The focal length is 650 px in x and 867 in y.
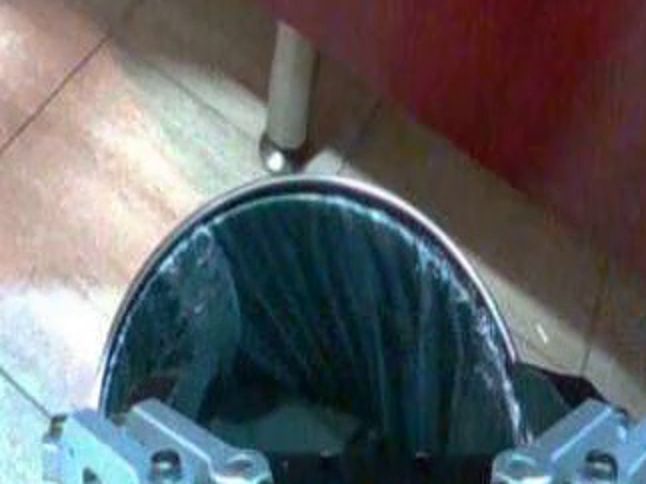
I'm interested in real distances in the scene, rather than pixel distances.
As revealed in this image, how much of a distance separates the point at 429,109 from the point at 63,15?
454 mm

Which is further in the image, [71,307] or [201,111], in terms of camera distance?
[201,111]

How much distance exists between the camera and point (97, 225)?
627 mm

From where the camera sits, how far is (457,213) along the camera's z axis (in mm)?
705

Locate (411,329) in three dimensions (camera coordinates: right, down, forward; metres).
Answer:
(0.053, 0.039, 0.400)

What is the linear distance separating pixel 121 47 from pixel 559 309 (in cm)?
52.0

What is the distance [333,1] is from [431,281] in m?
0.194

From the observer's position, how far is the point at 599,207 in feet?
1.531

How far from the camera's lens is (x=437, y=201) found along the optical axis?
27.90 inches

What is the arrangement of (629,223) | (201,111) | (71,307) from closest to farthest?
1. (629,223)
2. (71,307)
3. (201,111)

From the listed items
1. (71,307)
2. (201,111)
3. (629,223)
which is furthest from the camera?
(201,111)

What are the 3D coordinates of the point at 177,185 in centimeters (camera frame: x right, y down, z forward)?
(-14.9, -4.4, 66.0)

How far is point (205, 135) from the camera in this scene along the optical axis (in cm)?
69.0

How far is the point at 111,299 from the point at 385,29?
31.3cm

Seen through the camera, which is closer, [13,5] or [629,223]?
[629,223]

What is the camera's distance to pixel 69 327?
0.583 metres

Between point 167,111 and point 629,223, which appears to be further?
point 167,111

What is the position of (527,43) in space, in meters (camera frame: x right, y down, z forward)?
(0.136, -0.100, 0.426)

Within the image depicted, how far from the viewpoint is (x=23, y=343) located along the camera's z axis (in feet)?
1.871

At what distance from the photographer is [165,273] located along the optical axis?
34.6 cm

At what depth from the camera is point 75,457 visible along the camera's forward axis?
142 mm

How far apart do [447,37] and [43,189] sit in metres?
0.409

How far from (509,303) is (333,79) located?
0.268 m
